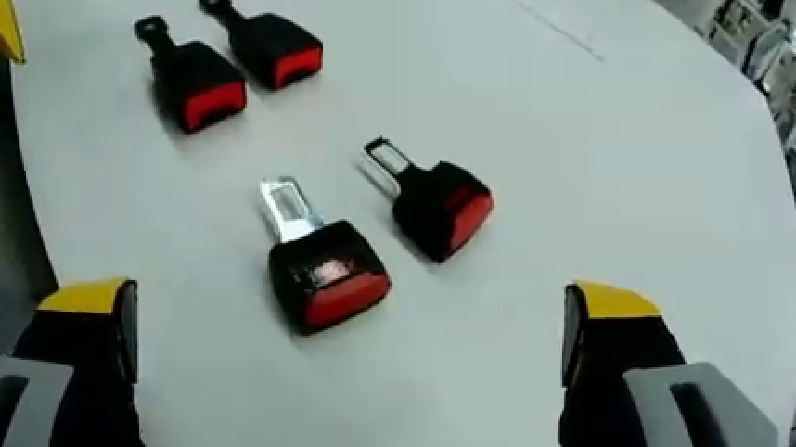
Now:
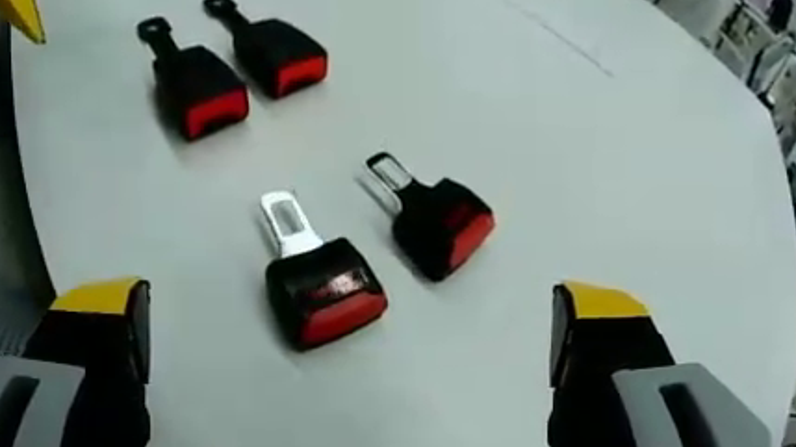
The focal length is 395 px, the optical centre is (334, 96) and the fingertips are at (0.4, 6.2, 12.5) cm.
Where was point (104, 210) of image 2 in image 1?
[105, 203]
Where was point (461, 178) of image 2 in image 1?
[457, 161]
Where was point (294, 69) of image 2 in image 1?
[290, 61]
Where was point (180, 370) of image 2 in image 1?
[180, 359]
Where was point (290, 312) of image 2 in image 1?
[293, 295]
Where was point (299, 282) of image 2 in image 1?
[302, 265]
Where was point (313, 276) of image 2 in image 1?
[315, 259]
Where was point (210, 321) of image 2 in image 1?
[213, 308]
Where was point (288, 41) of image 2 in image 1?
[284, 35]
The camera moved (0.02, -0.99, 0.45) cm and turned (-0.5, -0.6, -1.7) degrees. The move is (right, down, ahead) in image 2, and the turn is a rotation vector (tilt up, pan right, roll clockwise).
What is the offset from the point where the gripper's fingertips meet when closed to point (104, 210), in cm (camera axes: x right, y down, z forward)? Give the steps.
Same point in image 1: (105, 203)
Lens distortion: too large to triangulate
Estimated depth ≈ 20.2 cm
Right of the camera ≈ -13.9 cm
Down from the camera ≈ 6.9 cm
Offset = (right, down, depth) - fingertips = (-13.9, 6.9, 20.2) - (0.4, 6.2, 12.5) = (-14.3, 0.7, 7.7) cm
Would closing now pinch that exact spot? no
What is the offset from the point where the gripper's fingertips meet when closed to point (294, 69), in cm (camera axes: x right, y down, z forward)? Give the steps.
Same point in image 1: (290, 61)
Lens distortion: small
Corrected for the turn = (290, 61) rotated by (0.5, 0.6, 1.7) degrees = (295, 56)
Parallax in y = 56 - 69 = -13 px
Pixels from centre = 56 - 96 = -40 px
Depth = (focal length × move down - pixels from centre × move ahead) / parallax = (395 × (-0.99) - (-40) × 0.45) / (-13) = (-391.05 - (-18)) / (-13) = -373.05 / (-13) = 28.7 cm
Right of the camera = (x - centre x) × depth / focal length = (294 - 334) × 28.7 / 395 = -2.9 cm
Down from the camera = (y - centre y) × depth / focal length = (69 - 96) × 28.7 / 395 = -2.0 cm
Offset = (right, down, depth) - fingertips = (-2.9, -2.0, 28.7) - (0.4, 6.2, 12.5) = (-3.3, -8.2, 16.2) cm
Would closing now pinch that exact spot? no
